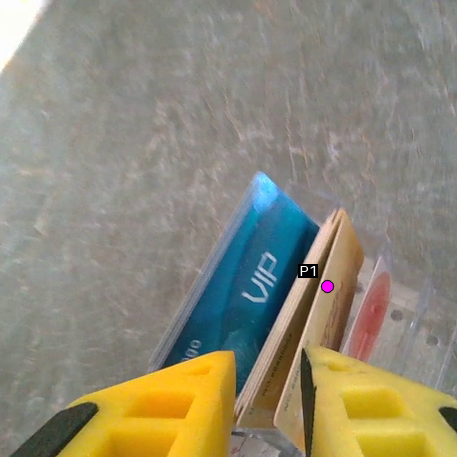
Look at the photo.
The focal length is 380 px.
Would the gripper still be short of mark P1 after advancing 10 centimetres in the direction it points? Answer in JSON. {"result": false}
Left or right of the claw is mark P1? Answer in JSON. {"result": "right"}
